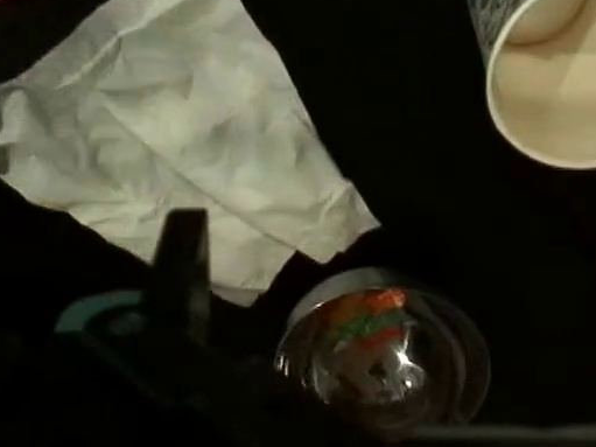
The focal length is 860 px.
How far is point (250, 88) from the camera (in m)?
0.455
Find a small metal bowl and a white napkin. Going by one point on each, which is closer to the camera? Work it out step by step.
Small metal bowl: pixel (385, 350), depth ≈ 50.9 cm
White napkin: pixel (146, 125), depth ≈ 45.9 cm
Comparison: 45.9 < 50.9
Closer: white napkin
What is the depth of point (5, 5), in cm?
44.2
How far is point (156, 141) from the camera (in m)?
0.463
